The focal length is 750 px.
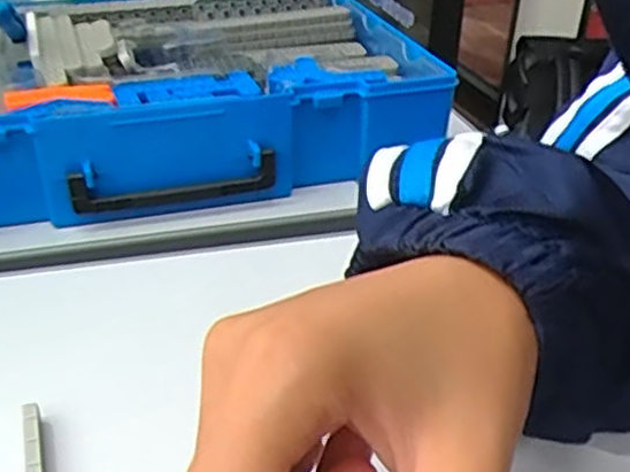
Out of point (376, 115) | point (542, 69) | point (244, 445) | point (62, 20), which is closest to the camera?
point (244, 445)

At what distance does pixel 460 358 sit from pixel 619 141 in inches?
7.72

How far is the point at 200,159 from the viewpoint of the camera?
0.435 meters

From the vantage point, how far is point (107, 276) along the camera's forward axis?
1.348ft

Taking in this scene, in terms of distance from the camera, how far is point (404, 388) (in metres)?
0.167

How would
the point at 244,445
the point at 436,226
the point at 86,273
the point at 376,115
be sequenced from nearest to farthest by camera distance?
the point at 244,445 → the point at 436,226 → the point at 86,273 → the point at 376,115

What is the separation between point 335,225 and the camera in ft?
1.457

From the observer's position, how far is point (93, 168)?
0.420 meters

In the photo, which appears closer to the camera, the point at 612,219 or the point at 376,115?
the point at 612,219

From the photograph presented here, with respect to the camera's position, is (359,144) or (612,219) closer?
(612,219)

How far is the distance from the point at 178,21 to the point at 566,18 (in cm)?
131.6

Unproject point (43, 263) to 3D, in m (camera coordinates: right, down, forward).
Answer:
(-0.147, 0.015, 0.399)

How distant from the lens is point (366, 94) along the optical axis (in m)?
0.456

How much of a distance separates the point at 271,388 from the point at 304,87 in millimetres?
322

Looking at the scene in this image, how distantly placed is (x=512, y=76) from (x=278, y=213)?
4.537 ft

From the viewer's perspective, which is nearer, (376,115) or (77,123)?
(77,123)

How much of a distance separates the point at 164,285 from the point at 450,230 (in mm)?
249

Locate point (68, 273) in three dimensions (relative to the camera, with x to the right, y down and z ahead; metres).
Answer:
(-0.134, 0.020, 0.401)

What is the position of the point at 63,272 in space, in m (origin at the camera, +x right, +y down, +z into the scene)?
(-0.136, 0.020, 0.400)

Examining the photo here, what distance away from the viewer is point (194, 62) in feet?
1.691

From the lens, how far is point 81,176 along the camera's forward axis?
41.5 centimetres

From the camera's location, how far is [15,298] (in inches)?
15.93

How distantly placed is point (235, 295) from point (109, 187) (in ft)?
0.316
